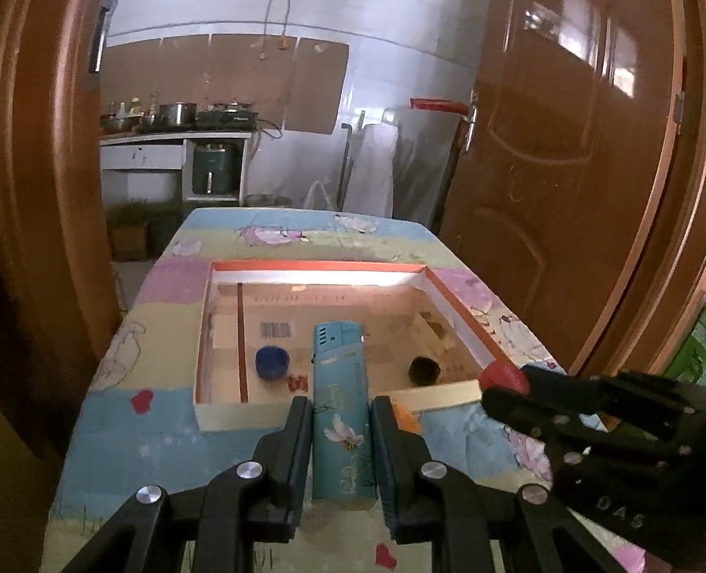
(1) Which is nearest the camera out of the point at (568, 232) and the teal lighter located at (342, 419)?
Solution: The teal lighter located at (342, 419).
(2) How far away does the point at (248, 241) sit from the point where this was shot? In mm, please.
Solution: 536mm.
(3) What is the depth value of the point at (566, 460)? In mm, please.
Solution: 89mm.
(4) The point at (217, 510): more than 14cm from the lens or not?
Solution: No.
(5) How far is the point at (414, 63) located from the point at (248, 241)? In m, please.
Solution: 2.112m.
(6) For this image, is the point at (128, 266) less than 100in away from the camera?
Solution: Yes.
